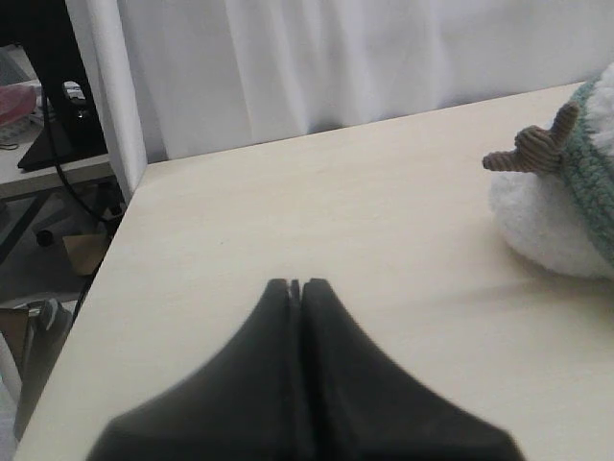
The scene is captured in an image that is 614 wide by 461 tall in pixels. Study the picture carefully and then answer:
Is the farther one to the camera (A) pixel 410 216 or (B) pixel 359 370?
(A) pixel 410 216

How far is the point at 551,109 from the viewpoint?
2.006 feet

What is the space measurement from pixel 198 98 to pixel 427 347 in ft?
1.465

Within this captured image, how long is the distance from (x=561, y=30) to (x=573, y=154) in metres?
0.427

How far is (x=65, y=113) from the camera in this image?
73.5cm

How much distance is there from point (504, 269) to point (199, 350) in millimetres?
245

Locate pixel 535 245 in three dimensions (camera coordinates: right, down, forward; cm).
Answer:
(16.4, 2.5, 33.9)

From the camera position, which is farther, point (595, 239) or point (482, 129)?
point (482, 129)

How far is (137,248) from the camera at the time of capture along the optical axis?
1.624 feet

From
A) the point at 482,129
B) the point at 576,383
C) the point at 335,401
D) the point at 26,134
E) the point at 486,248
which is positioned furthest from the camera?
the point at 26,134

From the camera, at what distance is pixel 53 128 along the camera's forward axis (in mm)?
802

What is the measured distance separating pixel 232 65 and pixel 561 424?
20.20 inches

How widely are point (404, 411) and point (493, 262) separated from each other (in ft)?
1.159

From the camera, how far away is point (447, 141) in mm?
584

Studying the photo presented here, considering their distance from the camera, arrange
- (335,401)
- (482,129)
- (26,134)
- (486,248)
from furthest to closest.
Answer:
(26,134), (482,129), (486,248), (335,401)

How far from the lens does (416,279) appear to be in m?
0.384

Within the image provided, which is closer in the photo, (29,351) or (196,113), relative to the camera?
(196,113)

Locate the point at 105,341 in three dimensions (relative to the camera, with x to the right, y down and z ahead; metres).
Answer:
(-0.160, 0.105, 0.382)

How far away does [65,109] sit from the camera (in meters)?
0.731

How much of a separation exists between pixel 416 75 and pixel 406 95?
0.099 ft

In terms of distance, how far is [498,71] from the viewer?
65.0 cm

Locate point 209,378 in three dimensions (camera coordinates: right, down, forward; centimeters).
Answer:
(-1.4, 2.5, 7.0)

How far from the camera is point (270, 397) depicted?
64 mm
